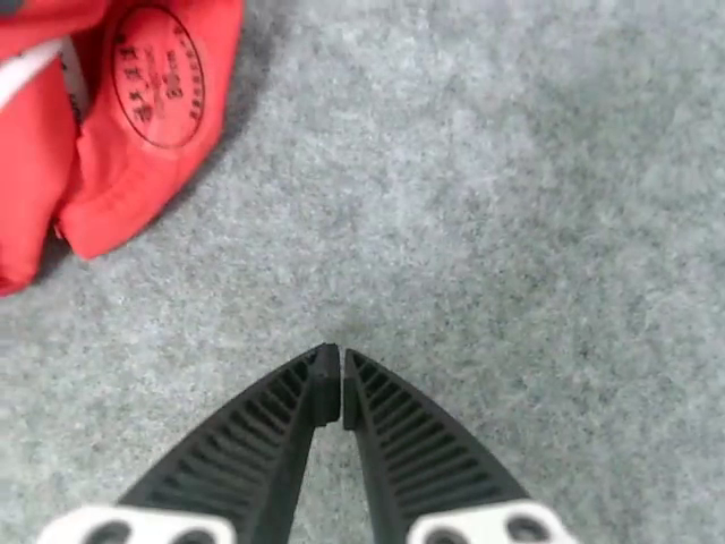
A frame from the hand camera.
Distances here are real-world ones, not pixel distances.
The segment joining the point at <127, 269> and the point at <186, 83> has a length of 58 millimeters.
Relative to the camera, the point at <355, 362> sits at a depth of 127 millimeters.
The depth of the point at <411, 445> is 97 millimeters.
